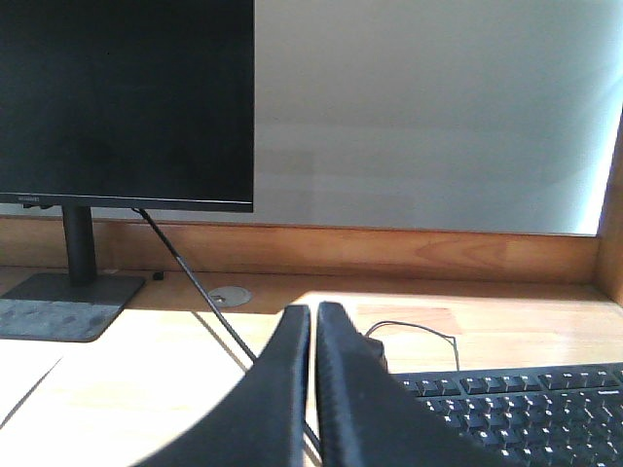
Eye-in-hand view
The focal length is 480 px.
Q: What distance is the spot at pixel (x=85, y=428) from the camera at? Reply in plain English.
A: I'd say 43.9cm.
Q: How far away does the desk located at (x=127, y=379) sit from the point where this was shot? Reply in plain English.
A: Its depth is about 50.9cm.
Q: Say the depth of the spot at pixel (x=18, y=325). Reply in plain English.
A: Around 59.3cm.
